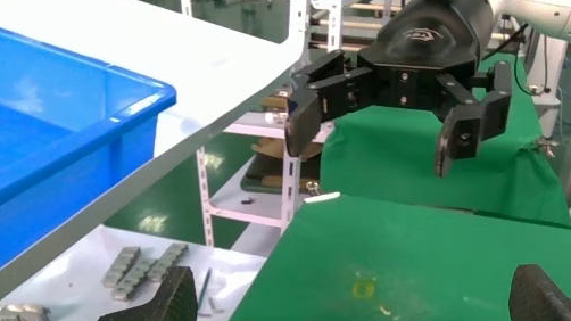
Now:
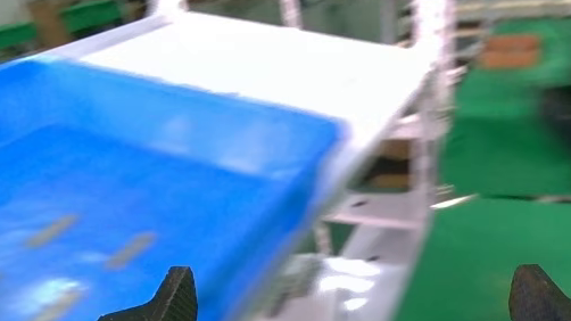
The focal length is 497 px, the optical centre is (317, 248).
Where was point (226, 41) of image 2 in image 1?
[94, 9]
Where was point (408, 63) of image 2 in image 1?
[275, 56]
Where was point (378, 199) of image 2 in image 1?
[263, 198]
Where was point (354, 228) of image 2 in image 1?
[245, 226]
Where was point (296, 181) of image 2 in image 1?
[101, 131]
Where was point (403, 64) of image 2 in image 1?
[269, 56]
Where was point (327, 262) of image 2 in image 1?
[201, 250]
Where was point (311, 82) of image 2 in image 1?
[173, 59]
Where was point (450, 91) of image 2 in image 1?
hidden
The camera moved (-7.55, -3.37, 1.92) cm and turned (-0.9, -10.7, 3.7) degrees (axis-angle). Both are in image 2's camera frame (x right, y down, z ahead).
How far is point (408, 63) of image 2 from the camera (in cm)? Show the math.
Match in image 1: (275, 56)
Lens distortion: small
Corrected for the turn = (275, 56) rotated by (0.9, 10.7, -3.7) degrees = (355, 47)
Shift in x = 355 - 408 = -53 px
Pixels from centre = 355 - 317 = 38 px
Depth = (focal length * move right - pixels from centre * move ahead) / shift = (497 * (-7.55) - 38 * 1.92) / (-53) = (-3752.35 - 72.96) / (-53) = -3825.31 / (-53) = 72.2 cm
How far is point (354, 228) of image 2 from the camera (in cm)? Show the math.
Match in image 1: (245, 226)
Lens distortion: small
Corrected for the turn = (245, 226) rotated by (0.9, 10.7, -3.7) degrees = (337, 220)
Shift in x = 337 - 354 = -17 px
Pixels from centre = 337 - 317 = 20 px
Depth = (focal length * move right - pixels from centre * move ahead) / shift = (497 * (-7.55) - 20 * 1.92) / (-17) = (-3752.35 - 38.4) / (-17) = -3790.75 / (-17) = 223.0 cm
